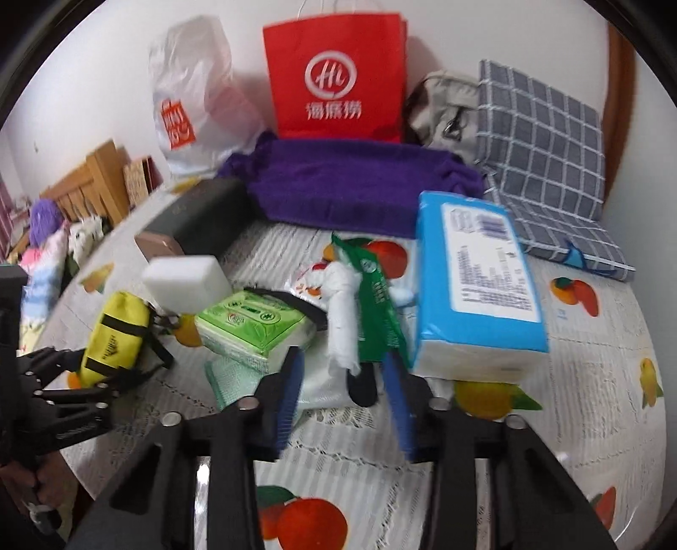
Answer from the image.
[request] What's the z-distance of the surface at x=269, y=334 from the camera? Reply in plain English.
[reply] 14.8 cm from the camera.
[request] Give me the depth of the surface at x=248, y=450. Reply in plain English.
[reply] The depth is 6.0 cm.
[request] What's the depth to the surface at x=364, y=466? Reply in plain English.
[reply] Roughly 13.4 cm from the viewpoint.
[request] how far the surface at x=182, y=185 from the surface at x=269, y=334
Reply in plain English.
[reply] That's roughly 44.2 cm.
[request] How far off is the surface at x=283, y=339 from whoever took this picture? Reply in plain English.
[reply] Approximately 14.8 cm.
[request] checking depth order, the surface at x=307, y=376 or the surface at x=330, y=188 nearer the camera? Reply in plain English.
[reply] Pretty sure it's the surface at x=307, y=376.
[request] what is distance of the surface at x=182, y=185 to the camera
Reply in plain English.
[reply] That's 41.1 cm.
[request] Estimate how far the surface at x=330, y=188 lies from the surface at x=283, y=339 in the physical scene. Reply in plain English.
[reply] That's roughly 25.1 cm.
